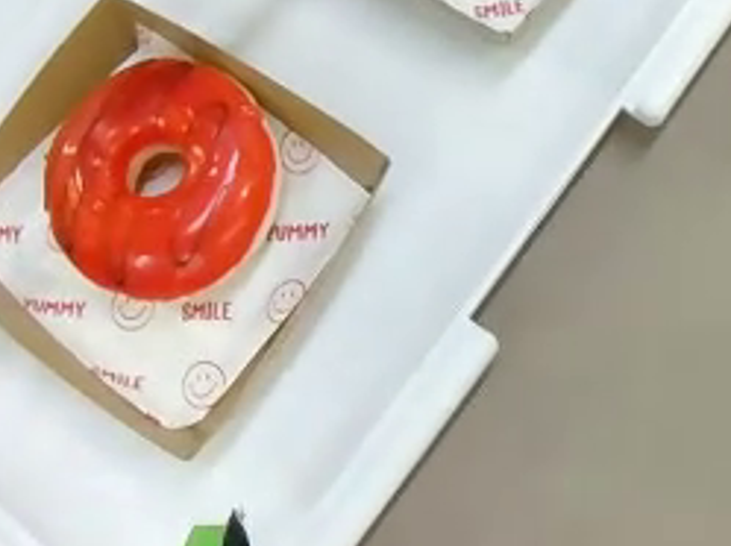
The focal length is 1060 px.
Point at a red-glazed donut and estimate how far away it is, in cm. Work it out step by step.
Position in the image: (165, 245)
Opposite edges: (77, 267), (249, 95)
Size in the image = sqrt((249 - 77)^2 + (267 - 95)^2) = 243 px
Physical size ≈ 9.0 cm
Distance from the camera = focal length * physical size / size in the image = 1060 * 9.0 / 243 = 39.3 cm
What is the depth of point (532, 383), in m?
0.386
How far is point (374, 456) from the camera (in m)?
0.355
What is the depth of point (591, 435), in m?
0.380
